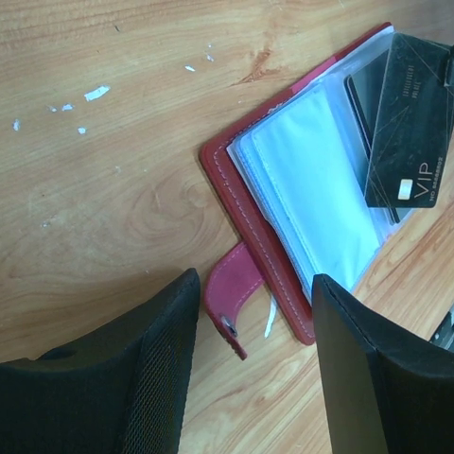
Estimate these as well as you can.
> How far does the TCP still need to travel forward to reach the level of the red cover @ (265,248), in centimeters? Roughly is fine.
2
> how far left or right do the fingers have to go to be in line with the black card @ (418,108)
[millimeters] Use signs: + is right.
81
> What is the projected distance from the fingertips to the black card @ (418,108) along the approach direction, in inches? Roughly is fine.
4
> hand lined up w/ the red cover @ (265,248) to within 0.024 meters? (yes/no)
Yes
